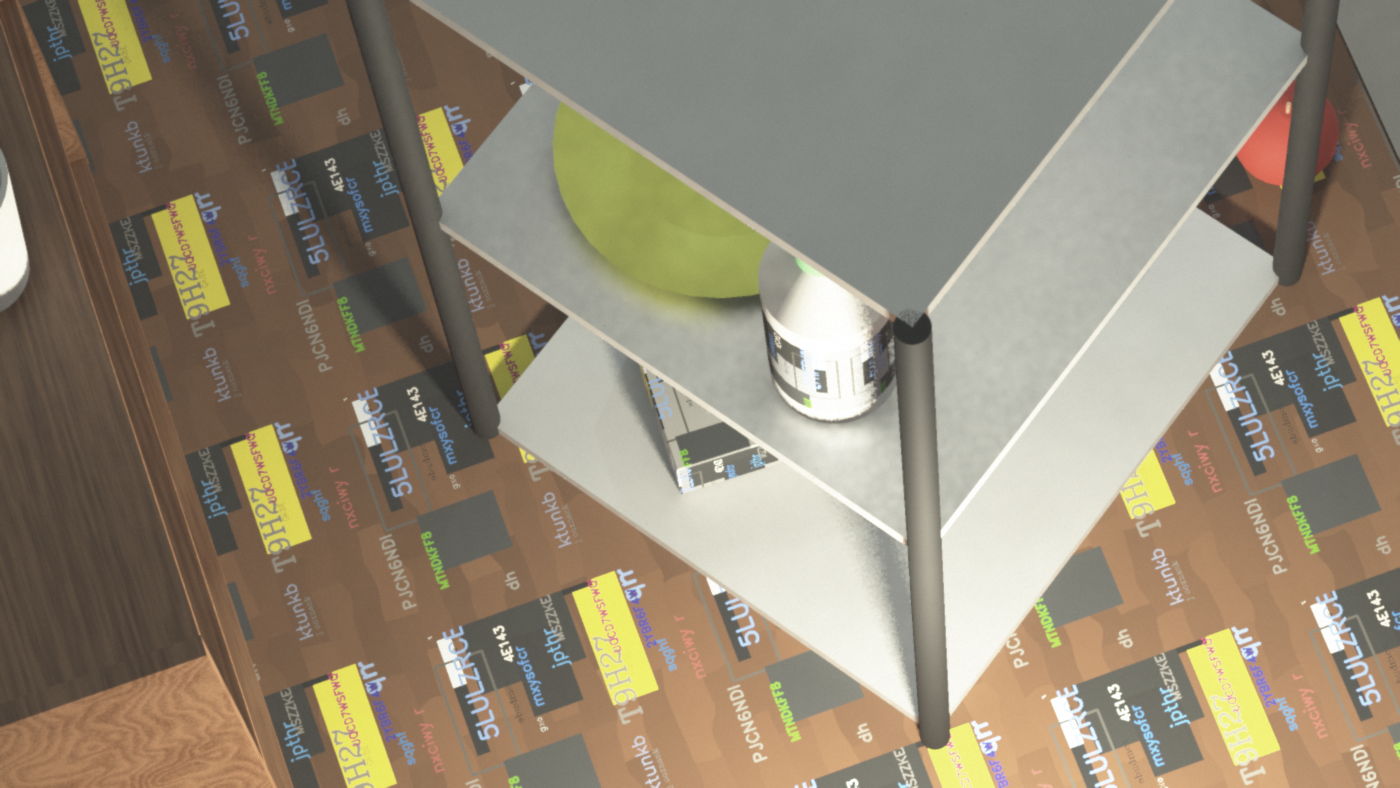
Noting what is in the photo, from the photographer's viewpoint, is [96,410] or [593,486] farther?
[593,486]

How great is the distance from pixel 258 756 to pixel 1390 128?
148.0 cm

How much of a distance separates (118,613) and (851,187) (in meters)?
0.41

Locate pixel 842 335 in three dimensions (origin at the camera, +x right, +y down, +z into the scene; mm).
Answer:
(68, -28, 2247)

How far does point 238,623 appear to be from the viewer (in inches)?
103.87

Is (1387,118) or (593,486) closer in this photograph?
(593,486)

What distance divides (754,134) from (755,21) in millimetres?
55

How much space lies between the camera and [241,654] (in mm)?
2632

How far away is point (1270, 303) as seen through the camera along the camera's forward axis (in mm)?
2681

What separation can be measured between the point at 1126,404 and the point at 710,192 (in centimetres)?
62.6

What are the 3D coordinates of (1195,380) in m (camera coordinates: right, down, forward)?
(0.278, -0.008, 2.657)

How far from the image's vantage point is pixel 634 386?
105.39 inches

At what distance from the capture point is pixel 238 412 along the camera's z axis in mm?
2697

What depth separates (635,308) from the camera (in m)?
2.38

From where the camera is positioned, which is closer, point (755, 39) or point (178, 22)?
point (755, 39)

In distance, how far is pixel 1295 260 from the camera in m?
2.65

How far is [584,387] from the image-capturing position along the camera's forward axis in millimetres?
2678
